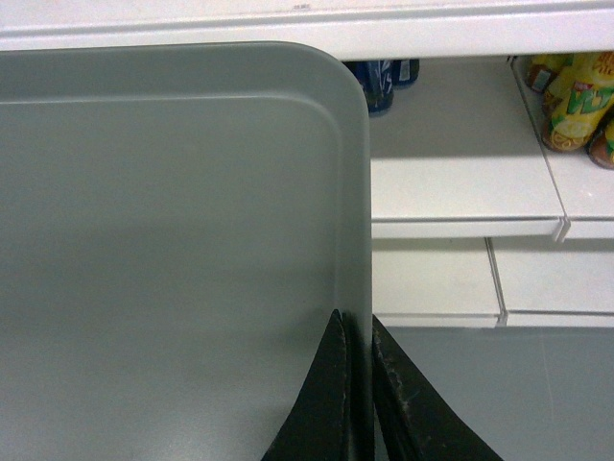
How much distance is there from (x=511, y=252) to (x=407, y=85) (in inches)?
16.13

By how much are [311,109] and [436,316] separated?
696 millimetres

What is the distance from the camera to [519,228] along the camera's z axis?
0.553 m

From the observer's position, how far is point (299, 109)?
0.143 meters

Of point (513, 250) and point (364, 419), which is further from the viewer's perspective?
point (513, 250)

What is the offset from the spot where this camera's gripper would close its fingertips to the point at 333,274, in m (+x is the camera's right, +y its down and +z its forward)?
(-0.003, -0.012, 0.011)

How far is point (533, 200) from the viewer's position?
1.830 feet

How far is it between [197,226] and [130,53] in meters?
0.067

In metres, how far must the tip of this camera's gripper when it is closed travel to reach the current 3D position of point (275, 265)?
0.029

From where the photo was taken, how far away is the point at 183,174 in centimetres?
13.4

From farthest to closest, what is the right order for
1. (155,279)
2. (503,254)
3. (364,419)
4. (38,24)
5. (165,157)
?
1. (503,254)
2. (38,24)
3. (165,157)
4. (155,279)
5. (364,419)

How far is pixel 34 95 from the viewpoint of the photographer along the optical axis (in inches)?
5.94

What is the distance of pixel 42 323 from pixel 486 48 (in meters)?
0.342

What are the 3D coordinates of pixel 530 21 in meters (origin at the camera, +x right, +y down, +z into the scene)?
(0.166, -0.166, 0.293)

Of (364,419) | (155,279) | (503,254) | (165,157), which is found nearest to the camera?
(364,419)

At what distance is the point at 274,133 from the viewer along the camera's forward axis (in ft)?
0.454

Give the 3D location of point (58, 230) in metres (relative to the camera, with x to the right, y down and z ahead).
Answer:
(-0.085, -0.002, 0.127)

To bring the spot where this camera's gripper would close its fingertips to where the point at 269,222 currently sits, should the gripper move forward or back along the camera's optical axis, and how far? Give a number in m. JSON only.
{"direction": "forward", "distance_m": 0.022}

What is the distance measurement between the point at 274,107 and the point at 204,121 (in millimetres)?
27

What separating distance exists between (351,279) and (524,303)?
2.561 ft

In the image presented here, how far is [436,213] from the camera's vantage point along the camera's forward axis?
0.557 meters

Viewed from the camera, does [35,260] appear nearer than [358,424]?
No

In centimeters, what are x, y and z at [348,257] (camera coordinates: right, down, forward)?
(1.0, 0.6, 10.6)

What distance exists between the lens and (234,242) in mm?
120

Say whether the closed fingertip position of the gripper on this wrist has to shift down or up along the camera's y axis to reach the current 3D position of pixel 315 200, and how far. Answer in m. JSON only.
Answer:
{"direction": "up", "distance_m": 0.035}

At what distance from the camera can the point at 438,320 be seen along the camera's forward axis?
766 millimetres
